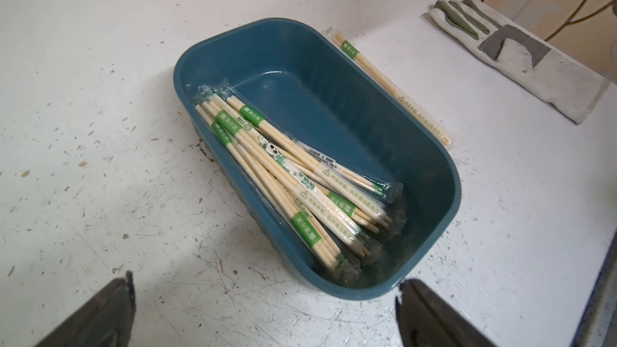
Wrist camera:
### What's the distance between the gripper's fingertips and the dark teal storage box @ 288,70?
0.293 m.

